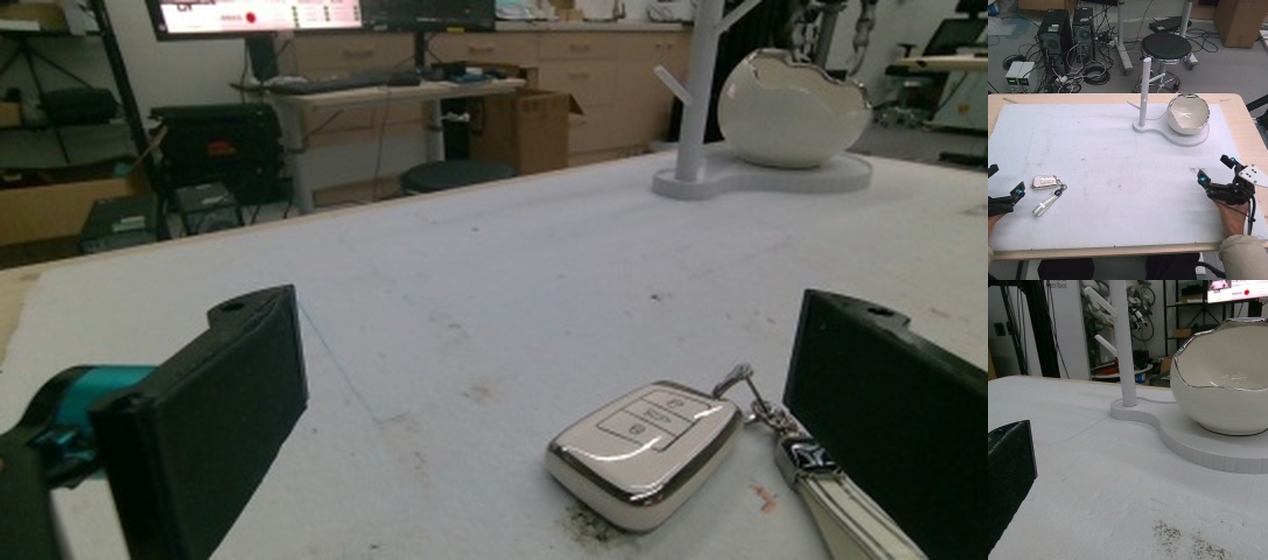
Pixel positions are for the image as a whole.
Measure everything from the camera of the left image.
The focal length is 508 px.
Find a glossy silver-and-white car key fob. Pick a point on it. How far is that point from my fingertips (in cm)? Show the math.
Where the fingertips would meet: pixel (536, 313), depth ~ 11.4 cm
Glossy silver-and-white car key fob: pixel (643, 450), depth ~ 16.0 cm
Ahead = object depth - fingertip depth = 16.0 - 11.4 = 4.6 cm
Right of the fingertips ~ 3.8 cm
Down from the fingertips ~ 4.6 cm
Total distance = sqrt(ahead**2 + right**2 + down**2) = sqrt(4.6**2 + 3.8**2 + 4.6**2) = 7.5 cm
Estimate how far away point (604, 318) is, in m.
0.266
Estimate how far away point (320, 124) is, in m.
1.798
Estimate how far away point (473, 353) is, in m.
0.238
